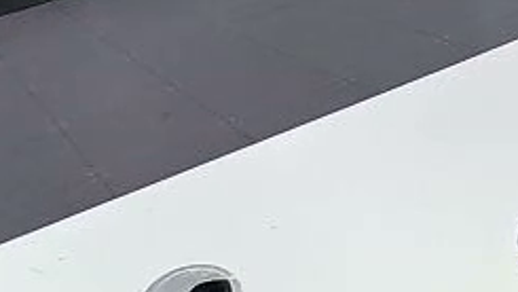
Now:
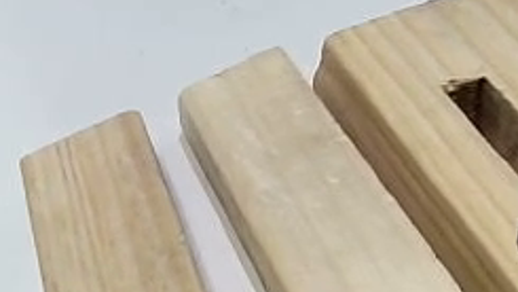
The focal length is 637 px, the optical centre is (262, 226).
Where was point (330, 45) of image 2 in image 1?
out of view
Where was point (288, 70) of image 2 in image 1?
out of view
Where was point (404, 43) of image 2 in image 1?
out of view
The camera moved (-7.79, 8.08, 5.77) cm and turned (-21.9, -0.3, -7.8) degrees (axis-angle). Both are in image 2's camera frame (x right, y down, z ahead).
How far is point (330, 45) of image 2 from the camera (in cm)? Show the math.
In image 1: out of view, so can't triangulate
Depth by eye ≈ 19.5 cm
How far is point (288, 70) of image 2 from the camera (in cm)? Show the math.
In image 1: out of view, so can't triangulate
Depth by eye ≈ 19.6 cm
